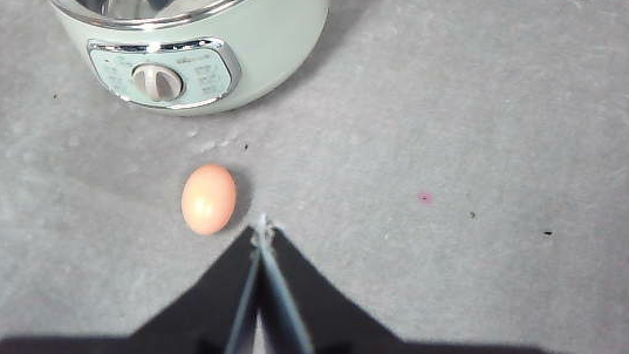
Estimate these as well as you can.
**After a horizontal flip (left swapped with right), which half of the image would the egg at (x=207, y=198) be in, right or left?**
right

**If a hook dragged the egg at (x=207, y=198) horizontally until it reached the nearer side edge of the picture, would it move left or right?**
left

